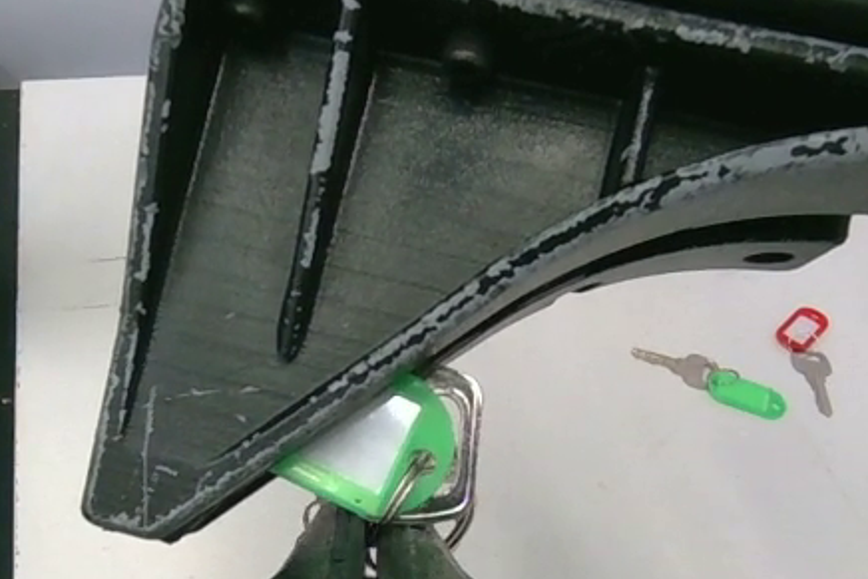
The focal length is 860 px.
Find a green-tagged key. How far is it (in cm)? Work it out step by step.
Pixel: (739, 392)
Edges: (707, 378), (785, 412)
Apparent span = √((785 - 707)² + (412 - 378)²) = 85 px
Actual span ≈ 5.0 cm
Depth = focal length × actual span / apparent span = 860 × 5.0 / 85 = 50.6 cm
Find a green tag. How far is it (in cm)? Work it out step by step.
Pixel: (351, 466)
Edges: (325, 500), (449, 416)
Apparent span = √((449 - 325)² + (500 - 416)²) = 150 px
Actual span ≈ 2.2 cm
Depth = focal length × actual span / apparent span = 860 × 2.2 / 150 = 12.6 cm
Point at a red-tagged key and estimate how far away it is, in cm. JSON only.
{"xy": [803, 331], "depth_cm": 56.2}
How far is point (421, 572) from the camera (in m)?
0.106
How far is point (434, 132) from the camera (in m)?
0.120
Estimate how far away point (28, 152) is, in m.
0.594
